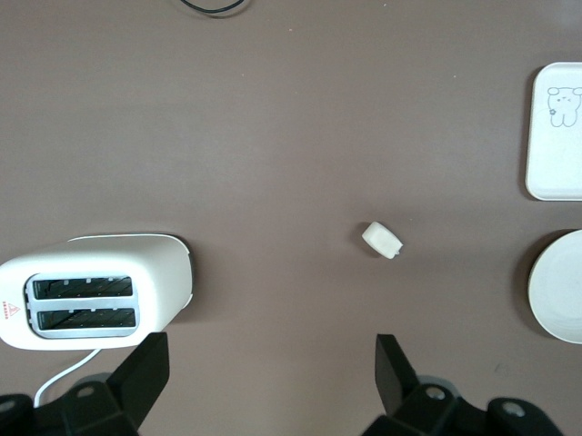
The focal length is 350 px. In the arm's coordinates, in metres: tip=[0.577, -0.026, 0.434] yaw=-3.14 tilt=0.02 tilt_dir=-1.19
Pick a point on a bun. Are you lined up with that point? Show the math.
Bun: at (384, 241)
Where the gripper would land: (290, 240)
Offset right in the picture ≈ 0.152 m
Offset up in the picture ≈ 0.001 m
Picture right, in the arm's axes = (cos(yaw), sin(yaw)) = (cos(-3.14), sin(-3.14)) = (-1.000, -0.002)
Picture up, in the arm's axes = (-sin(yaw), cos(yaw)) = (0.002, -1.000)
Move = offset right × picture right + offset up × picture up = 0.152 × (-1.000, -0.002) + 0.001 × (0.002, -1.000) = (-0.152, -0.001) m
New position = tip + move = (0.577, -0.026) + (-0.152, -0.001) = (0.425, -0.027) m
Distance to move = √((-0.152)² + (-0.001)²) = 0.152 m
Lined up (within 0.02 m)? 0.152 ≥ 0.02, so no
